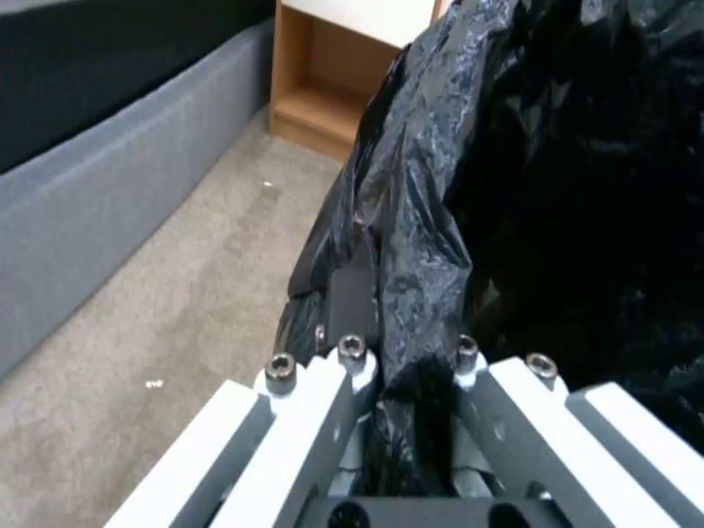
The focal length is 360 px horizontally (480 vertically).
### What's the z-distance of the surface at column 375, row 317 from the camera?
~104 mm

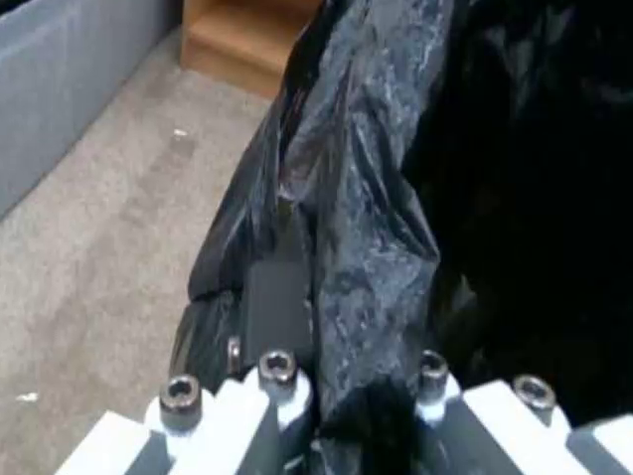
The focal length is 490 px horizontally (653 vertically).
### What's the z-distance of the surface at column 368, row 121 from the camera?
~113 mm

